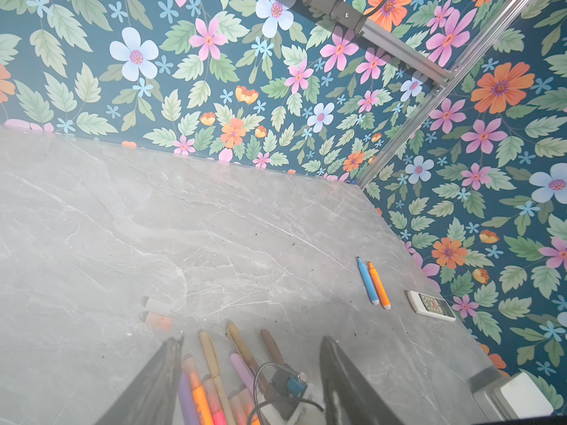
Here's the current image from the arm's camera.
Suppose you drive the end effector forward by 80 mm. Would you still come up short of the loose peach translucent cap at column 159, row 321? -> Yes
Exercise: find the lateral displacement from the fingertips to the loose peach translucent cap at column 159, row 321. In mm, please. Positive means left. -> 127
